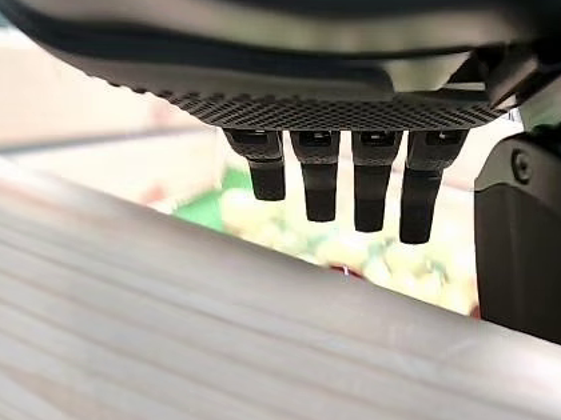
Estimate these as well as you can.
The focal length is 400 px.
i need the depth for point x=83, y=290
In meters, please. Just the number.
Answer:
0.068
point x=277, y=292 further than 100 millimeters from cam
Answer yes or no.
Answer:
No
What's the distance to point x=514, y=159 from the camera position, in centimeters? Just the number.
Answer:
5.9
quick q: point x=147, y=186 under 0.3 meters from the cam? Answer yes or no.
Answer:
No
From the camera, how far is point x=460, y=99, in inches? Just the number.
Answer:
2.6
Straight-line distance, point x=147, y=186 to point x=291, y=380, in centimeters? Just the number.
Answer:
37.1
